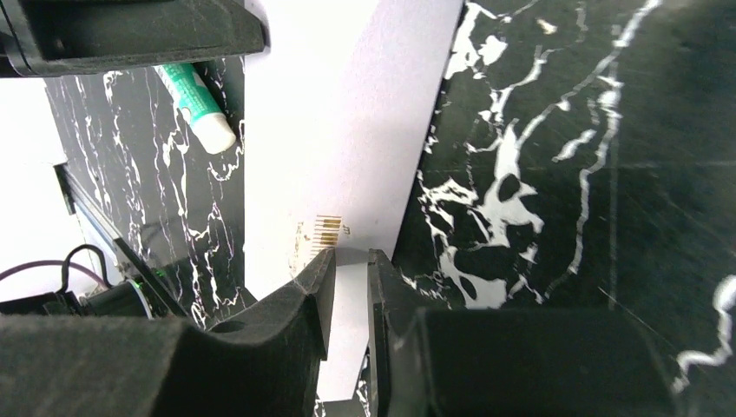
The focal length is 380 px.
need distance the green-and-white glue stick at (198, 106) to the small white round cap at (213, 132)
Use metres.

0.016 metres

